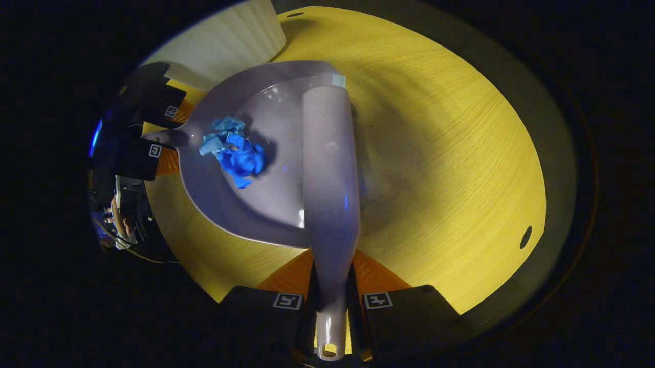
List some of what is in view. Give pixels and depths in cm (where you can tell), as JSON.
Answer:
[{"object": "broom", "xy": [327, 168]}, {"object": "dustpan", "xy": [276, 199], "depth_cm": 15.4}, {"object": "cream bin", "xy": [225, 38]}]

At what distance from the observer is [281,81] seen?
0.452 ft

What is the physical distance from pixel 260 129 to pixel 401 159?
0.468ft

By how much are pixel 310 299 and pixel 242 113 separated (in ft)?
0.66

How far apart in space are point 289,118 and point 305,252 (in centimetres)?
14.1

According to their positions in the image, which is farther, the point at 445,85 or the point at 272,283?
the point at 445,85

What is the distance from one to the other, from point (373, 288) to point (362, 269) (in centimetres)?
2.3

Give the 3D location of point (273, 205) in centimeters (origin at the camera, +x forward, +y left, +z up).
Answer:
(15.4, 5.4, -1.9)

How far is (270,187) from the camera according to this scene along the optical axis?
0.15 meters

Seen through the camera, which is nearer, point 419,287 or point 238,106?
point 419,287

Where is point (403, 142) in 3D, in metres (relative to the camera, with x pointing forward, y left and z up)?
(0.139, -0.071, 0.049)

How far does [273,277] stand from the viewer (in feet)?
0.29

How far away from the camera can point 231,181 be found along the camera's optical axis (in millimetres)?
157

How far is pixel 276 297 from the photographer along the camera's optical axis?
0.06 meters

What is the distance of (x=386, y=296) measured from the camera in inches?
2.45

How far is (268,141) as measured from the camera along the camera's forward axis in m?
0.15

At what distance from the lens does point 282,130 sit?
0.15 metres

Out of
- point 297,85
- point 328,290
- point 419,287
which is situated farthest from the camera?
point 297,85
